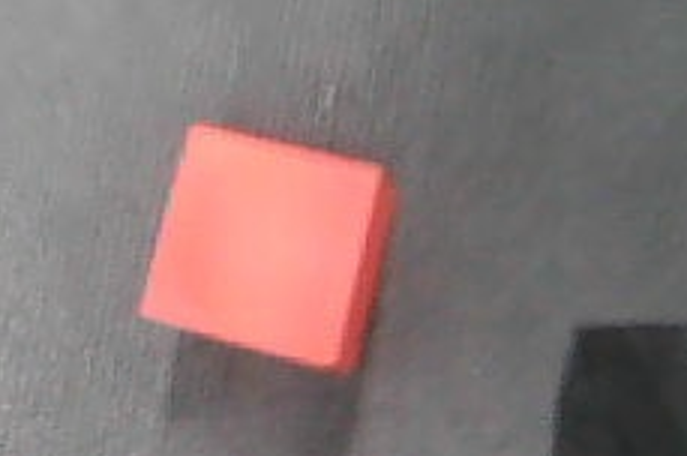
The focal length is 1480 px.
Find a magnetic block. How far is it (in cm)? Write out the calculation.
Pixel: (271, 250)
Opposite edges: (246, 347), (297, 144)
Span in pixels = sqrt((297 - 246)^2 + (347 - 144)^2) = 209 px
Actual span ≈ 3.5 cm
Distance = focal length * actual span / span in pixels = 1480 * 3.5 / 209 = 24.8 cm
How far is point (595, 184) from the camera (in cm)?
27.2
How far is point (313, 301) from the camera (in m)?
0.241
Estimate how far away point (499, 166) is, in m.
0.276
